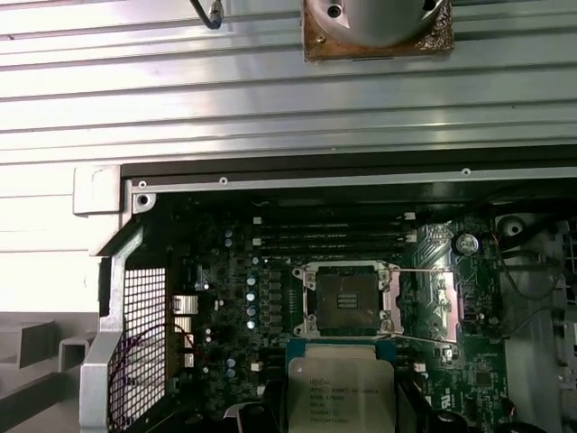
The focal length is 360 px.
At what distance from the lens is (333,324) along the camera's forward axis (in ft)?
1.102

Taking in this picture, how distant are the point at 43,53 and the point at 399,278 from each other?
1.571ft

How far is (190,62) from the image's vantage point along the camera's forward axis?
0.403 m

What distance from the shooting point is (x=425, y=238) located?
1.106 ft

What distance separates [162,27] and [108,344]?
36.2cm

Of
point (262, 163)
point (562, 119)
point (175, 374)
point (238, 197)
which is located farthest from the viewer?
point (562, 119)

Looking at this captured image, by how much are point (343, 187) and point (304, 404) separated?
4.60 inches

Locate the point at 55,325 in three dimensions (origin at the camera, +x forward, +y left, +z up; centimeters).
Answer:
(37.9, 25.1, -11.2)

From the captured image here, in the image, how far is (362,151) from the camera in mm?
375

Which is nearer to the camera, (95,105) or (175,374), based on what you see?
(175,374)

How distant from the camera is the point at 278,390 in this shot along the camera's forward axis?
0.413 feet

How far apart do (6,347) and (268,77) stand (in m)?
0.408

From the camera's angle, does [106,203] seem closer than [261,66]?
Yes

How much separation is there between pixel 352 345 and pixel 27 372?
0.396 meters

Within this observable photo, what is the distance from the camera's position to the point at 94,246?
0.703 ft

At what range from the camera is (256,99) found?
0.391 metres

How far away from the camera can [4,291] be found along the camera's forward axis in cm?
39.5

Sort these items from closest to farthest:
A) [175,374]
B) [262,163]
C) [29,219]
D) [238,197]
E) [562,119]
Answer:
1. [262,163]
2. [238,197]
3. [175,374]
4. [562,119]
5. [29,219]

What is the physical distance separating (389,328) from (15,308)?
1.316 ft

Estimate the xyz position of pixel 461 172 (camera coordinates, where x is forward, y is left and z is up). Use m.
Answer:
(0.198, -0.096, 0.027)

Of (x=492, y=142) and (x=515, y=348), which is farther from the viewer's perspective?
(x=492, y=142)

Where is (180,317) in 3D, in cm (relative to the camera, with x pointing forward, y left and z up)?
(32.3, 9.8, -8.8)

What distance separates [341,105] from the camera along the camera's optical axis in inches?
15.06
